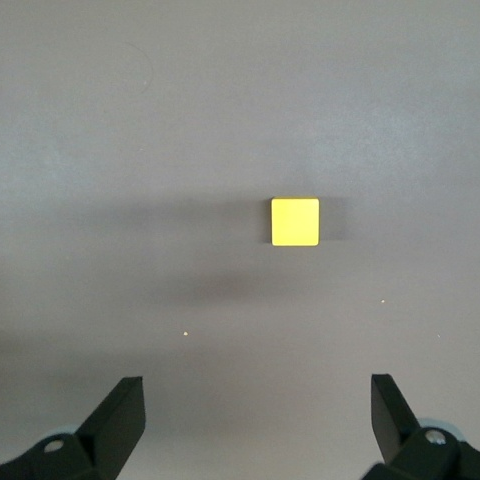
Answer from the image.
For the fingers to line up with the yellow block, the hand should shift 2.6 centimeters to the right.
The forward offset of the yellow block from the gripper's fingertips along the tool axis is 24.9 centimeters.
